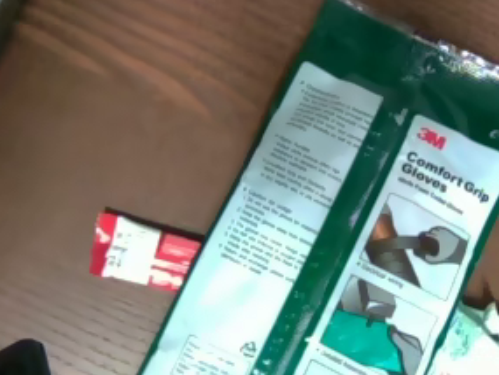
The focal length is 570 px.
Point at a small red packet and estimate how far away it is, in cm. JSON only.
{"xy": [146, 251], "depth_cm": 30.4}
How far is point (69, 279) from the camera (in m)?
0.303
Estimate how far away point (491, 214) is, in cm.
30.7
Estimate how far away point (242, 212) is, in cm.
29.9
